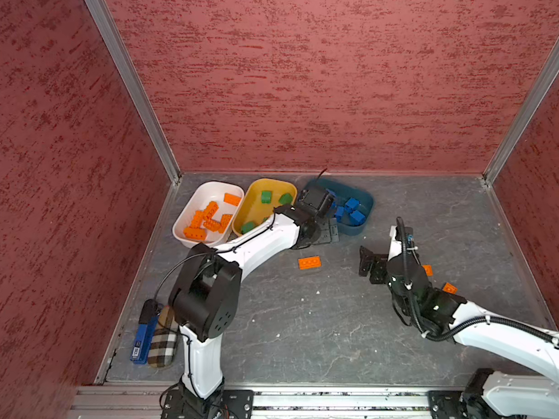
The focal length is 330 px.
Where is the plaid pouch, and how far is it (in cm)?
(163, 350), 80.3 cm
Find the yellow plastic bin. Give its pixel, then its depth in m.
(259, 198), 1.162 m
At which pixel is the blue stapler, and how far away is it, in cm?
(144, 335), 82.7 cm
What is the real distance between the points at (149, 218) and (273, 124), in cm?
52.4
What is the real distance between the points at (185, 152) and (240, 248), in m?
0.786
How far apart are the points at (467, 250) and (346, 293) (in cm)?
41.2
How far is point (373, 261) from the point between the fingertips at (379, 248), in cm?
9.4
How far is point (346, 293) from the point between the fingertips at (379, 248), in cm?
19.2
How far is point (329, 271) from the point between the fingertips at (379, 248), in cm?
21.3
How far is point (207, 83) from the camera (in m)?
0.985
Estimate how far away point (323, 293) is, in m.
0.941
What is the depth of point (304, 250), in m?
1.034
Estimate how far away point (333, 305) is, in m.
0.925
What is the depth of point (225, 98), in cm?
102.2
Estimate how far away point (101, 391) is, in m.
0.796
